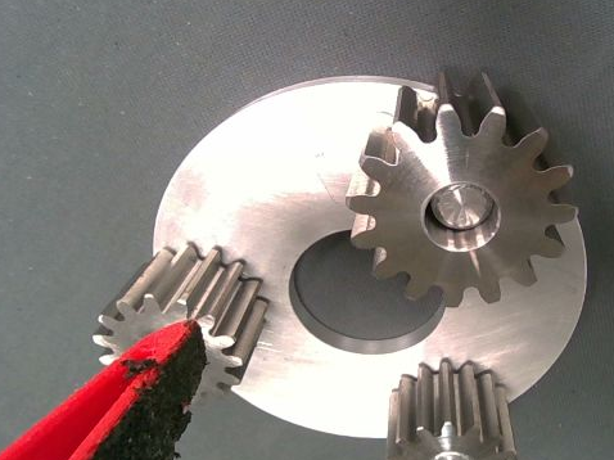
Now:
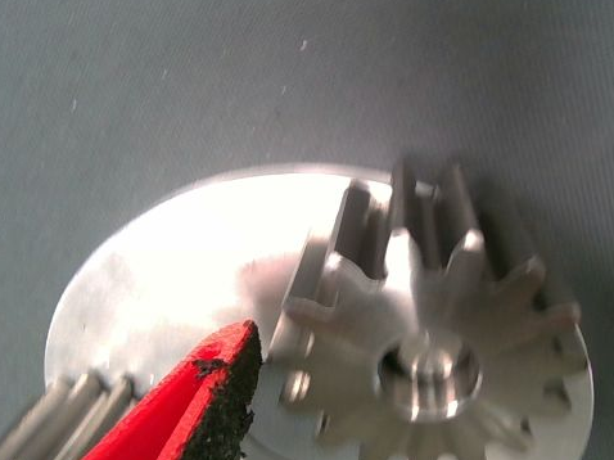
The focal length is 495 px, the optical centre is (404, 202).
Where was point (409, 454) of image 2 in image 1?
[443, 285]
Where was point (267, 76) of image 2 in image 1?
[339, 3]
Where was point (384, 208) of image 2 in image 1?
[430, 107]
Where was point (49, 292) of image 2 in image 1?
[156, 180]
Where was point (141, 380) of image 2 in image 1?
[228, 252]
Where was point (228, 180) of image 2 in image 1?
[303, 88]
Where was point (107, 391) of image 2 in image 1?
[201, 259]
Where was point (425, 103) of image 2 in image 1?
[461, 27]
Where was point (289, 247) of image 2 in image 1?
[351, 141]
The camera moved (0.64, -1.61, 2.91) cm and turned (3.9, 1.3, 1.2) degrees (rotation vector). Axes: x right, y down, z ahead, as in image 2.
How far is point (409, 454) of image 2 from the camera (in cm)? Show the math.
Same point in image 1: (443, 285)
Lens distortion: small
With the camera's turn undone = (443, 285) rotated by (-3.9, -1.3, -1.2) degrees = (434, 319)
Disparity in y = 319 − 454 = -135 px
Pixels from centre = 319 − 202 = 117 px
Depth = (focal length × move down − pixels from centre × move ahead) ÷ disparity = (495 × (-1.61) − 117 × 2.91) ÷ (-135) = (-796.95 − 340.47) ÷ (-135) = -1137.42 ÷ (-135) = 8.4 cm
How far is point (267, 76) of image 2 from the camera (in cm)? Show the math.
Same point in image 1: (339, 3)
Lens distortion: small
With the camera's turn undone = (339, 3) rotated by (-3.9, -1.3, -1.2) degrees = (326, 42)
Disparity in x = 326 − 267 = 59 px
Pixels from centre = 326 − 404 = -78 px
Depth = (focal length × move right − pixels from centre × move ahead) ÷ disparity = (495 × 0.64 − (-78) × 2.91) ÷ 59 = (316.8 − (-226.98)) ÷ 59 = 543.78 ÷ 59 = 9.2 cm
